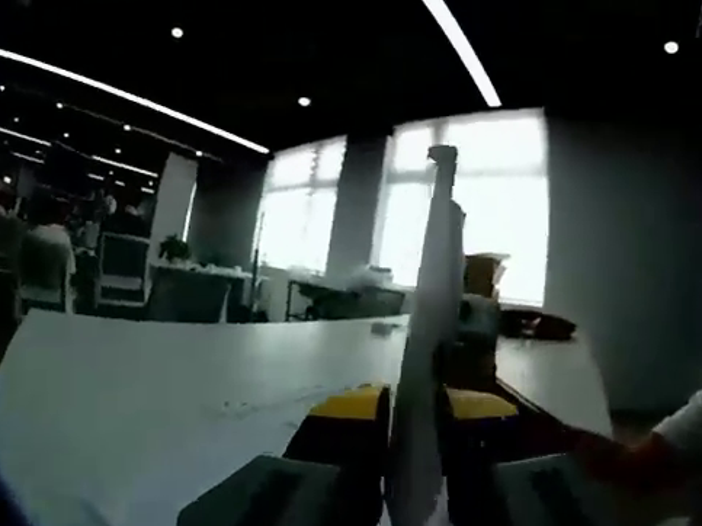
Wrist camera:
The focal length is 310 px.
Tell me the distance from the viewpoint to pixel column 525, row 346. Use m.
about 1.184 m
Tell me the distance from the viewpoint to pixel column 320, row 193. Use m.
about 3.892 m
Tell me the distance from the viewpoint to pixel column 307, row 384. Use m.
about 0.639 m
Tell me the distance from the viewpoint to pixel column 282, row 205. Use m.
about 4.386 m
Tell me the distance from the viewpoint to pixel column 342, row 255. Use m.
about 3.424 m
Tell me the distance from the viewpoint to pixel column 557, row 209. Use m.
about 2.063 m
